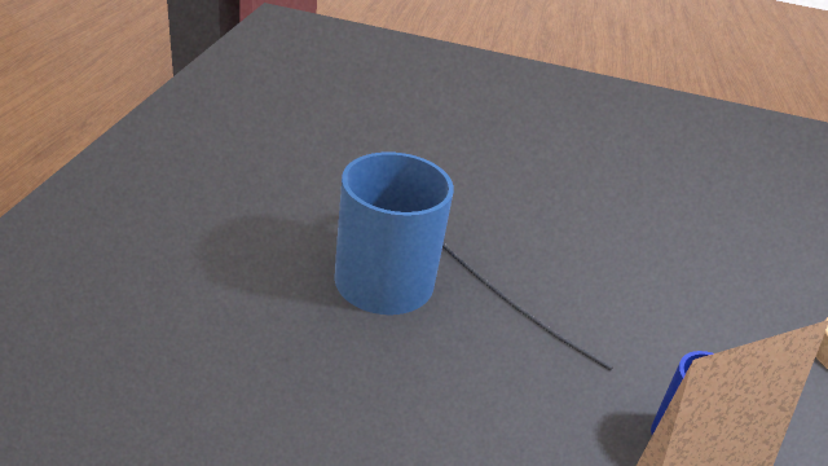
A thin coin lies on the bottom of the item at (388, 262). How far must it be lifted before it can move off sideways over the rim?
9.2cm
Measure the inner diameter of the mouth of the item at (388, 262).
7.7cm
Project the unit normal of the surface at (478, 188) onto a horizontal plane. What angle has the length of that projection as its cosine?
90°
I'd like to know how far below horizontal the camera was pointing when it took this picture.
37°
